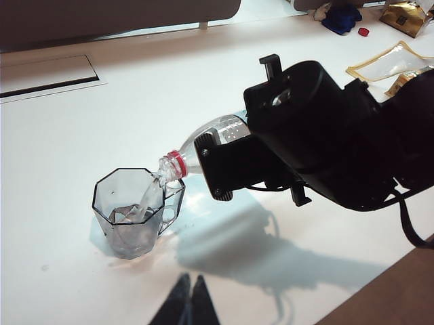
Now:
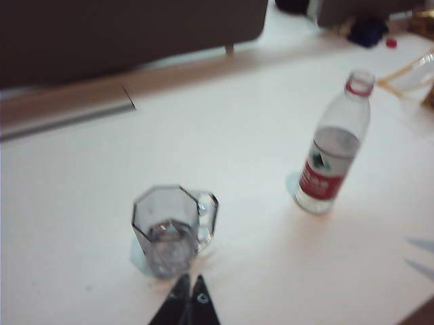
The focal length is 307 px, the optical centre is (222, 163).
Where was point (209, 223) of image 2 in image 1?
[175, 206]
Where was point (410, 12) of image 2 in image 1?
[383, 2]
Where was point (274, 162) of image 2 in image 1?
hidden
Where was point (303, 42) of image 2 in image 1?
[279, 23]
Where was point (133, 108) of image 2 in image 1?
[97, 80]
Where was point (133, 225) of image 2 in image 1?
[94, 207]
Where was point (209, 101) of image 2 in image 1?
[180, 77]
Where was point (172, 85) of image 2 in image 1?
[141, 58]
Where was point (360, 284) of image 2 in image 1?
[317, 265]
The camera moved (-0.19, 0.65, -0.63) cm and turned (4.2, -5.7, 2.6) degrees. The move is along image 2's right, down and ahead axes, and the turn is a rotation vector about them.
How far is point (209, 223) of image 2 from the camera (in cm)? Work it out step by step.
In image 1: (175, 206)
Lens distortion: small
Without the rotation = (175, 206) rotated by (-4.2, 5.7, -2.6) degrees = (208, 230)
Parallax in y = 230 - 223 = 7 px, too small to triangulate
Depth by eye: about 43.0 cm
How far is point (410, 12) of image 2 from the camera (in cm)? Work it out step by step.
In image 1: (383, 2)
Lens distortion: small
Without the rotation = (383, 2) rotated by (-4.2, 5.7, -2.6) degrees = (410, 14)
Parallax in y = 14 - 12 = 2 px, too small to triangulate
Depth by eye: about 116.2 cm
